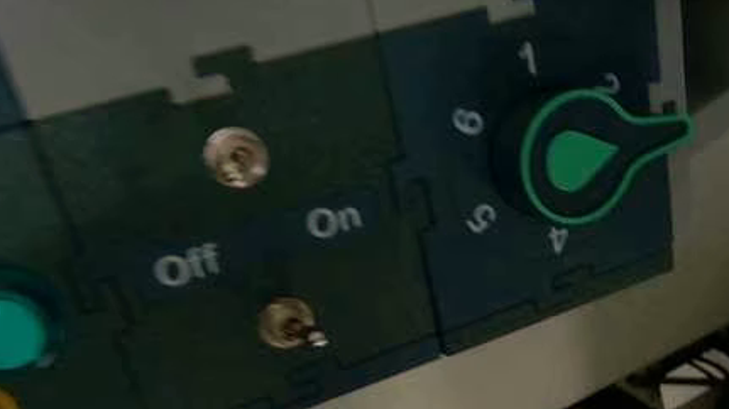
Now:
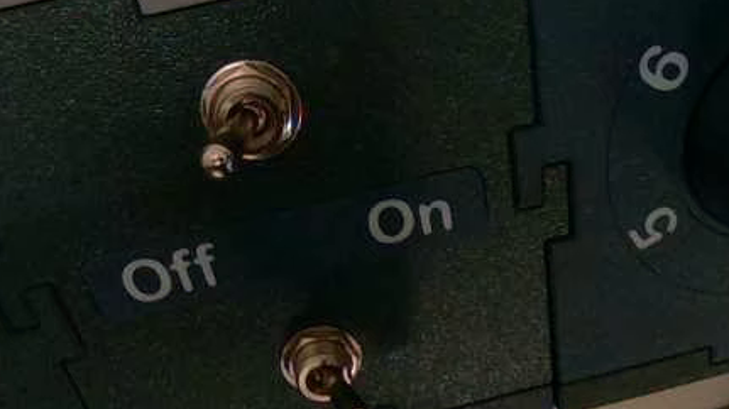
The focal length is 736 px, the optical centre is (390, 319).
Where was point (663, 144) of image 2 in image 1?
[476, 166]
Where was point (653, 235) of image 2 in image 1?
[482, 223]
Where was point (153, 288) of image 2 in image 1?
[176, 276]
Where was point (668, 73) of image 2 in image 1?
[471, 124]
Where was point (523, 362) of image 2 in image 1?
[416, 318]
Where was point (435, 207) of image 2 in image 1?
[348, 212]
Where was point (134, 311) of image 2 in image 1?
[164, 294]
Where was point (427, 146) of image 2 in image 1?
[339, 174]
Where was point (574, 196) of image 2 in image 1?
[430, 201]
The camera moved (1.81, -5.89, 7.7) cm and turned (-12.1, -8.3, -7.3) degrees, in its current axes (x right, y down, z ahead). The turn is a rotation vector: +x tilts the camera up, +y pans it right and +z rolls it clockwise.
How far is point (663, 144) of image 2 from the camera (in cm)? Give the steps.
Same point in image 1: (476, 166)
Lens distortion: small
Without the rotation = (476, 166) rotated by (12.1, 8.3, 7.3) degrees = (628, 7)
Disparity in y = 7 − 144 = -137 px
Pixels from centre = 7 − 319 = -312 px
Depth = (focal length × move down − pixels from centre × move ahead) ÷ disparity = (736 × (-5.89) − (-312) × 7.7) ÷ (-137) = (-4335.04 − (-2402.4)) ÷ (-137) = -1932.64 ÷ (-137) = 14.1 cm
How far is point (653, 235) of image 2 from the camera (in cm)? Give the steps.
Same point in image 1: (482, 223)
Lens distortion: small
Without the rotation = (482, 223) rotated by (12.1, 8.3, 7.3) degrees = (624, 73)
Disparity in y = 73 − 235 = -162 px
Pixels from centre = 73 − 319 = -246 px
Depth = (focal length × move down − pixels from centre × move ahead) ÷ disparity = (736 × (-5.89) − (-246) × 7.7) ÷ (-162) = (-4335.04 − (-1894.2)) ÷ (-162) = -2440.84 ÷ (-162) = 15.1 cm
